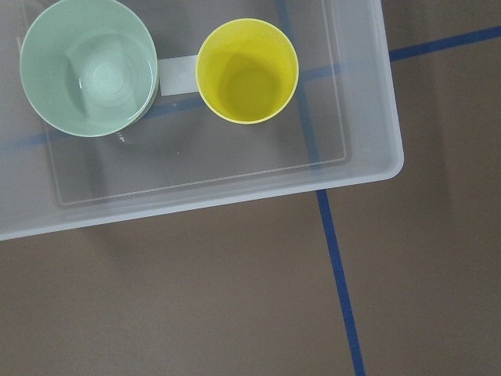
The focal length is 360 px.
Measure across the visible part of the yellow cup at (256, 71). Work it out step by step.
Physical span ≈ 7.9 cm
Edge pixels: (196, 71), (298, 71)
Span in pixels = 298 - 196 = 102 px
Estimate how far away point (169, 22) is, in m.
0.35
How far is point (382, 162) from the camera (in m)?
0.28
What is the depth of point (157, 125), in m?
0.36
